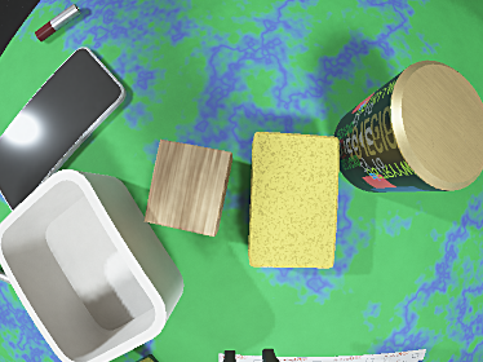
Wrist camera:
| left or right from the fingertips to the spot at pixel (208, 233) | left |
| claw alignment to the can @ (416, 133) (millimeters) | 82 right / 119 up |
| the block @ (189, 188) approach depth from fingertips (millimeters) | 44 |
